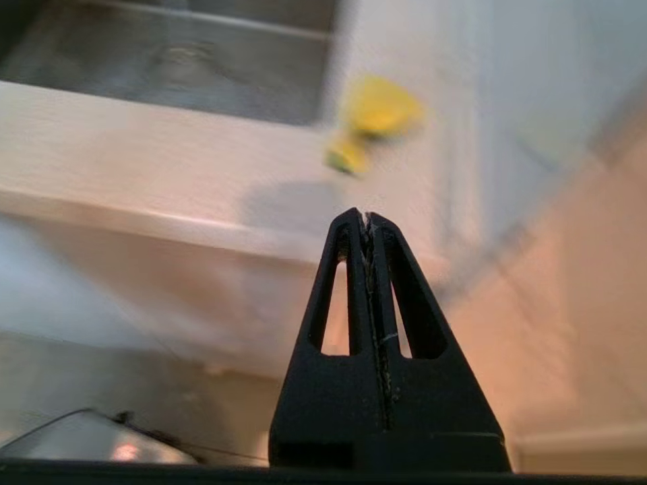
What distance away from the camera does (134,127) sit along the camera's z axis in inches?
13.87

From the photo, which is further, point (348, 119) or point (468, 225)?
point (348, 119)

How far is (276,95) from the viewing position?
689 mm

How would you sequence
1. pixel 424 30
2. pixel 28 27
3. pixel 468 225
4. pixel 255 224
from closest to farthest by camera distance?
pixel 468 225 → pixel 255 224 → pixel 424 30 → pixel 28 27

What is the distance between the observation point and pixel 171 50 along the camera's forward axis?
72.5 cm

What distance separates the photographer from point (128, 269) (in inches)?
16.57

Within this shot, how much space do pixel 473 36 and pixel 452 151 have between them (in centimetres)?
16.3

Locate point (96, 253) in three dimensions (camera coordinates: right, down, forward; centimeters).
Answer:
(-20.9, 1.0, 39.7)

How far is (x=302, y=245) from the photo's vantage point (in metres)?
0.316

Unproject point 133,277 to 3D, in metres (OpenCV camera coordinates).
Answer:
(-0.193, 0.035, 0.439)

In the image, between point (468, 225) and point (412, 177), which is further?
point (412, 177)

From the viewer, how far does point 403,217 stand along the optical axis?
0.324 metres

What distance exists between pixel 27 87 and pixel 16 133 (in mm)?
49

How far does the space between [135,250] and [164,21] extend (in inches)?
21.81

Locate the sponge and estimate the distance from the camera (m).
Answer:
[377,120], 0.338 m

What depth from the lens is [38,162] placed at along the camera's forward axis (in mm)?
335

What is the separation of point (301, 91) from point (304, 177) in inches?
15.78

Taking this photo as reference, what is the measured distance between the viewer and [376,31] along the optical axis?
0.410 m
